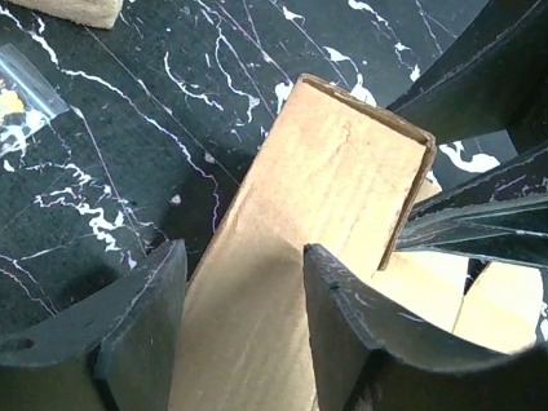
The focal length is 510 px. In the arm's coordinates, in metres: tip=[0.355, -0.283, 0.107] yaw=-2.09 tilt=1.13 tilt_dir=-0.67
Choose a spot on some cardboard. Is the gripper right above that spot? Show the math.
Cardboard: pixel (334, 179)
Spot straight below the gripper: (238, 257)
Offset right in the picture ~ 0.030 m
Offset up in the picture ~ 0.026 m
Picture right, in the arm's axes = (cos(yaw), sin(yaw)) = (cos(-2.09), sin(-2.09)) = (-0.496, -0.868)
Picture up, in the arm's axes = (-sin(yaw), cos(yaw)) = (0.868, -0.496)
Move = offset right * picture right + offset up * picture up = 0.030 * (-0.496, -0.868) + 0.026 * (0.868, -0.496) = (0.008, -0.039) m
Goal = tip + move = (0.355, -0.283) + (0.008, -0.039) = (0.363, -0.322) m
Distance to move = sqrt(0.008**2 + (-0.039)**2) = 0.040 m
Lined up (within 0.02 m)? 0.040 >= 0.02, so no
